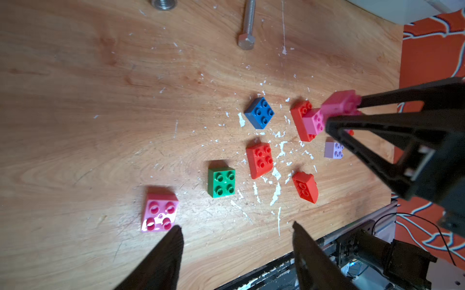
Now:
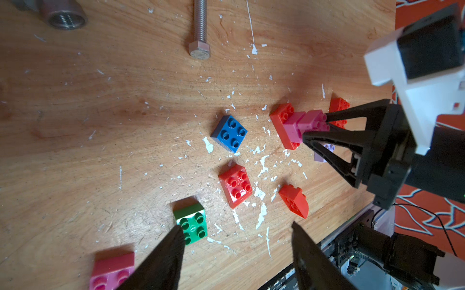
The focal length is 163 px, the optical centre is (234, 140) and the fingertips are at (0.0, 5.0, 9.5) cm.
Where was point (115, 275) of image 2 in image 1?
[164, 204]
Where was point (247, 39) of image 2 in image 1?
[280, 41]
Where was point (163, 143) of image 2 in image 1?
[209, 109]
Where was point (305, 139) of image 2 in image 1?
[331, 127]
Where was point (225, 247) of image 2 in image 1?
[244, 214]
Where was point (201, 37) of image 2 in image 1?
[248, 31]
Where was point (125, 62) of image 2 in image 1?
[192, 40]
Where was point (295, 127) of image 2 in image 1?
[314, 120]
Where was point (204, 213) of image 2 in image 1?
[234, 173]
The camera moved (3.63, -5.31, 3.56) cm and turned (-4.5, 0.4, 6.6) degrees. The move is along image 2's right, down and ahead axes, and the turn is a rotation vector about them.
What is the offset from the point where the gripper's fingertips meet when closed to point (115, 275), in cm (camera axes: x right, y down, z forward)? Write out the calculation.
Same point in image 1: (164, 204)
Lens distortion: small
With the camera's turn undone = (164, 204) rotated by (4.5, -0.4, -6.6) degrees = (172, 197)
Parallax in y = 197 − 275 = -78 px
Pixels from centre = 197 − 140 = 57 px
Depth = (focal length × move down − pixels from centre × move ahead) ÷ parallax = (163 × (-5.31) − 57 × 3.56) ÷ (-78) = (-865.53 − 202.92) ÷ (-78) = -1068.45 ÷ (-78) = 13.7 cm
Right of the camera ≈ -10.0 cm
Down from the camera ≈ 10.7 cm
From the fingertips = (right, down, depth) − fingertips = (-10.0, 10.7, 13.7) − (0.0, 5.0, 9.5) = (-10.0, 5.7, 4.2) cm
Is that point where the fingertips would close? no
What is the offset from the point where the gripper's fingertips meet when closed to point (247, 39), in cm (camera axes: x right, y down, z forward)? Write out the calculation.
Same point in image 1: (280, 41)
Lens distortion: small
With the camera's turn undone = (280, 41) rotated by (4.5, -0.4, -6.6) degrees = (268, 18)
Parallax in x = 268 − 247 = 21 px
Pixels from centre = 268 − 234 = 34 px
Depth = (focal length × move right − pixels from centre × move ahead) ÷ parallax = (163 × 3.63 − 34 × 3.56) ÷ 21 = (591.69 − 121.04) ÷ 21 = 470.65 ÷ 21 = 22.4 cm
Right of the camera ≈ 1.7 cm
Down from the camera ≈ -13.0 cm
From the fingertips = (right, down, depth) − fingertips = (1.7, -13.0, 22.4) − (0.0, 5.0, 9.5) = (1.7, -18.0, 12.9) cm
Is that point where the fingertips would close? no
